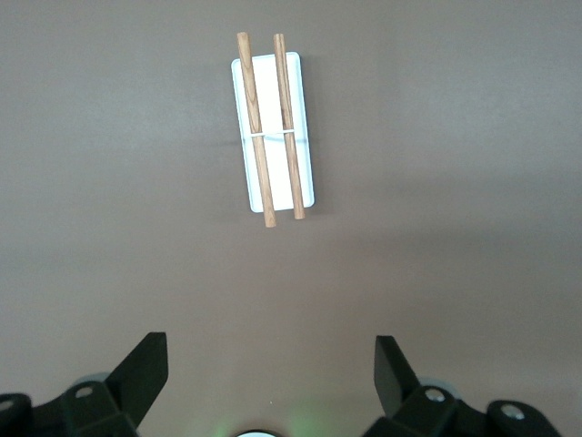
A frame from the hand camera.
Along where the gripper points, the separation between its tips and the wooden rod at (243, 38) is 27.7 cm.
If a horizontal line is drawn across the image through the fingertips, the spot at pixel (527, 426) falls below it.
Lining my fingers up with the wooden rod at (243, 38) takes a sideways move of 5.1 cm to the left.
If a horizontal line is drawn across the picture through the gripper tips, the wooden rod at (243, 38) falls above it.
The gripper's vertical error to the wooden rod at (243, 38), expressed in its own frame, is 25.8 cm up.
